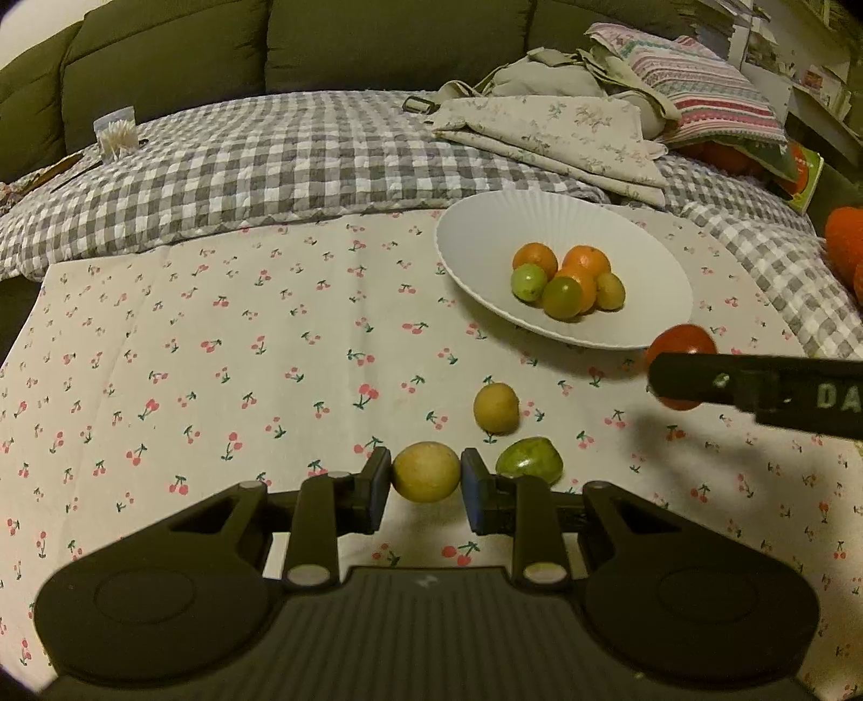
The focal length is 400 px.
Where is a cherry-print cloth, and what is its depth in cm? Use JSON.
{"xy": [216, 351], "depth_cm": 26.0}
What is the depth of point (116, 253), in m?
0.34
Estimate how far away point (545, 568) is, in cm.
6.2
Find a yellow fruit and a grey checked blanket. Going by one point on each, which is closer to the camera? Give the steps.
Yellow fruit: at (426, 471), depth ~ 14.0 cm
Grey checked blanket: at (270, 162), depth ~ 36.2 cm
Depths: 14.0 < 36.2
Closer to the camera: yellow fruit
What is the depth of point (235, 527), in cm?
7.1
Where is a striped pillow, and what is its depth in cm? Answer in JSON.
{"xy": [696, 87], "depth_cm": 43.7}
